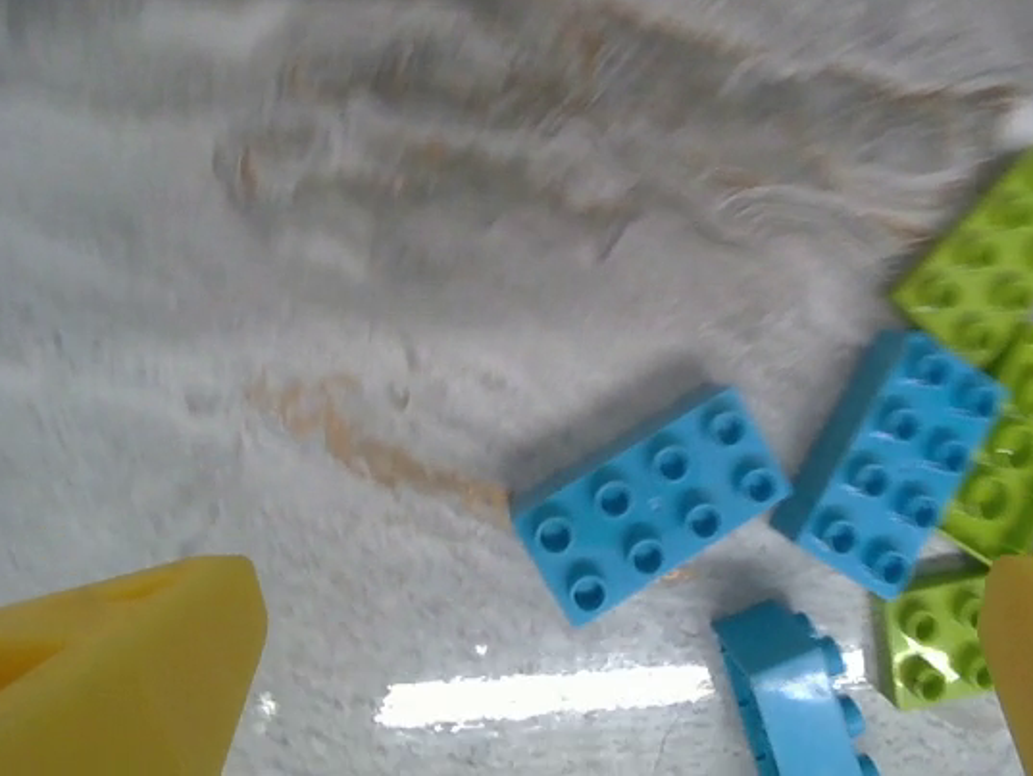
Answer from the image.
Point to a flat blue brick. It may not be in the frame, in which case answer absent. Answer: 651,501
